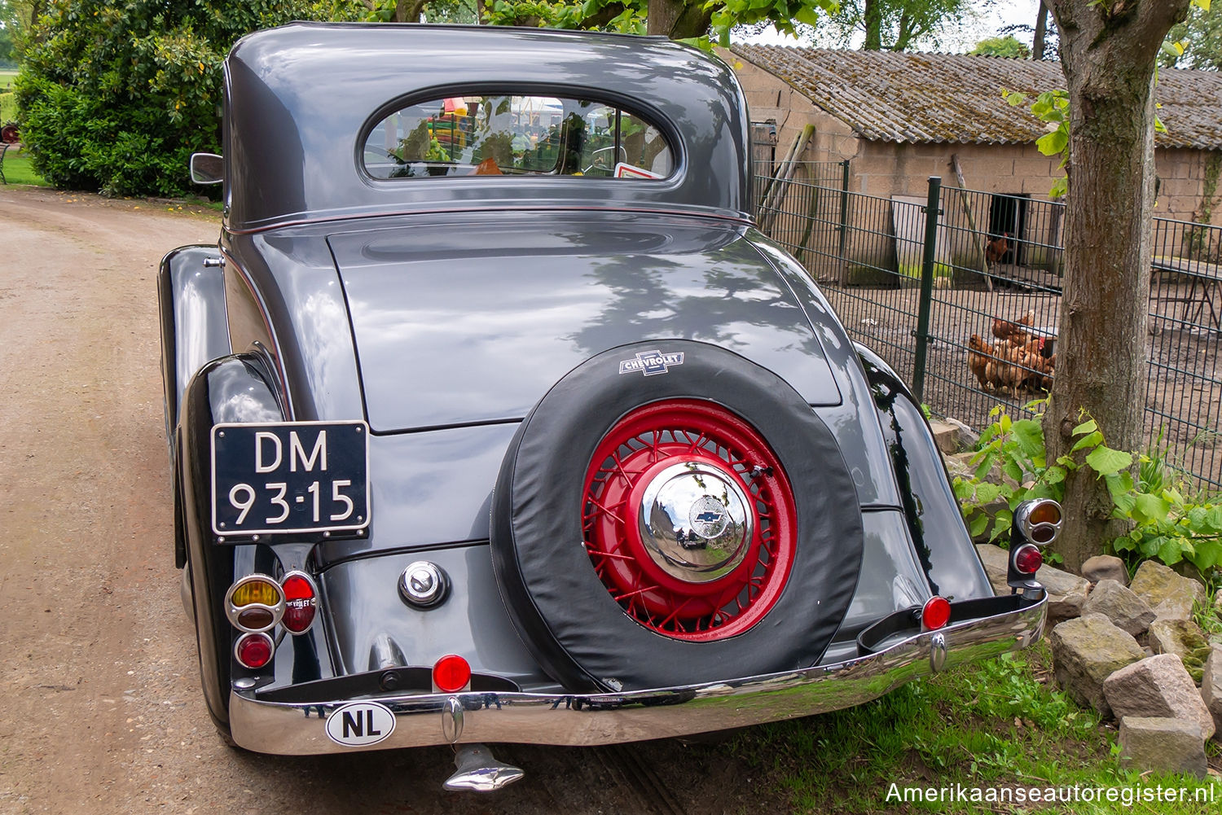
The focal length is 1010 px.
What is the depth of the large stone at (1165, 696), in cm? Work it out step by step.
Endpoints: (1105, 696), (1202, 696)
Physical size ≈ 29.2 cm
Size in pixels = 1202 - 1105 = 97 px
Distance from the camera = focal length · physical size / size in pixels = 1010 · 29.2 / 97 = 304.0 cm
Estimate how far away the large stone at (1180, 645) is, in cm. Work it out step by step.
Endpoints: (1152, 622), (1206, 661)
Physical size ≈ 22.7 cm
Size in pixels = √((1206 - 1152)² + (661 - 622)²) = 67 px
Distance from the camera = focal length · physical size / size in pixels = 1010 · 22.7 / 67 = 342.2 cm
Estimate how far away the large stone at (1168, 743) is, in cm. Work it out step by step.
Endpoints: (1118, 740), (1204, 751)
Physical size ≈ 24.8 cm
Size in pixels = √((1204 - 1118)² + (751 - 740)²) = 87 px
Distance from the camera = focal length · physical size / size in pixels = 1010 · 24.8 / 87 = 287.9 cm
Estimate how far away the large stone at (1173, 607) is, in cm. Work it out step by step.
Endpoints: (1153, 609), (1191, 609)
Physical size ≈ 14.1 cm
Size in pixels = 1191 - 1153 = 38 px
Distance from the camera = focal length · physical size / size in pixels = 1010 · 14.1 / 38 = 374.8 cm
